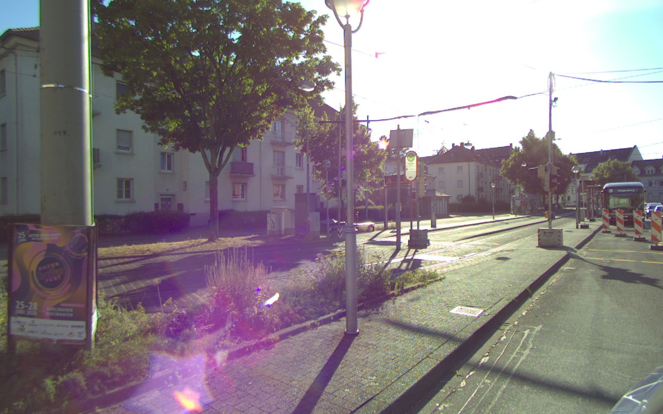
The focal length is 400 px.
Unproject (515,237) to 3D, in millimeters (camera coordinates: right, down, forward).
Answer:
(8434, 1363, 18671)

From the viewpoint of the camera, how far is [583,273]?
28.8 feet

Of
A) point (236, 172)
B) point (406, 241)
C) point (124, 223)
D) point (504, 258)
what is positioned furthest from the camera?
point (236, 172)

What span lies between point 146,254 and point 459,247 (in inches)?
433

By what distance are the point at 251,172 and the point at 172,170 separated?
20.8ft

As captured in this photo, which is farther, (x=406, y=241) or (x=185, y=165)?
(x=185, y=165)

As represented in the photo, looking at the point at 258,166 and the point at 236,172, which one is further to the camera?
the point at 258,166

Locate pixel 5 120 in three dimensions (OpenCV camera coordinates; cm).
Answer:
(-1802, -459, 2121)

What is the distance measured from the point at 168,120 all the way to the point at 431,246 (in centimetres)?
1108

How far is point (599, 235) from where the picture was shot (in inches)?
765

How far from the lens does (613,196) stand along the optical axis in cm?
3766

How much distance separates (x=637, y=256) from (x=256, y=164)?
87.0 ft

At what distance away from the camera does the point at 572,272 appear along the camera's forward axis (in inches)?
350

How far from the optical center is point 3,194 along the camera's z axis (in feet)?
71.7

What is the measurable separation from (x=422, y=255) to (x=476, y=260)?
2069 millimetres

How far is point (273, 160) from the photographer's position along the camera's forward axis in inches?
1358

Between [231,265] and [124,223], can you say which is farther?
[124,223]

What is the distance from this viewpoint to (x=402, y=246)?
49.9ft

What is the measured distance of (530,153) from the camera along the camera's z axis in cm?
7240

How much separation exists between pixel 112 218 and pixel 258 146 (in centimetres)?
1530

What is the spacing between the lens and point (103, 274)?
9.22 meters

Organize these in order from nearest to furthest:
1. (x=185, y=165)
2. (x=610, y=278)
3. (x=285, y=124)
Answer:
1. (x=610, y=278)
2. (x=185, y=165)
3. (x=285, y=124)

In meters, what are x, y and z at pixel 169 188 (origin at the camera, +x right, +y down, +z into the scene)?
(-11.22, -1.22, 27.10)
